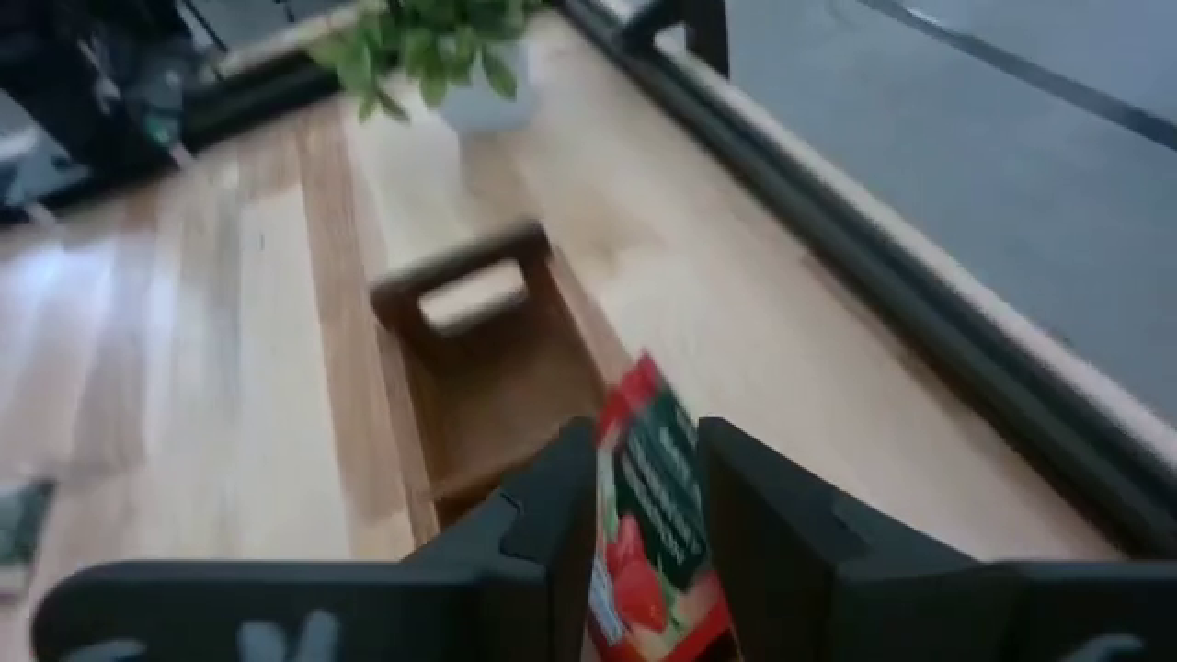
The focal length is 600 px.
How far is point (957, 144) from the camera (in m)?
1.478
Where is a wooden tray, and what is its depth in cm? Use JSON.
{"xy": [497, 376], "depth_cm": 25.7}
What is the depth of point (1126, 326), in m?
1.106
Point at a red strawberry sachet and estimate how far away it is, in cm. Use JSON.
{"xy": [655, 596], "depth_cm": 14.4}
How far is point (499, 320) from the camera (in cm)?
24.6
